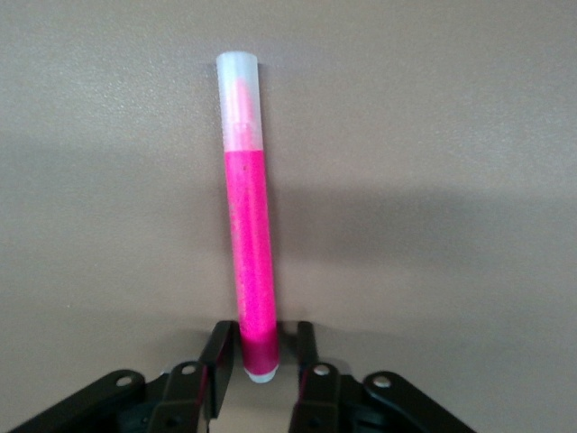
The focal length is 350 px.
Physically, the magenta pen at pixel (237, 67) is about 5.2 inches in length.
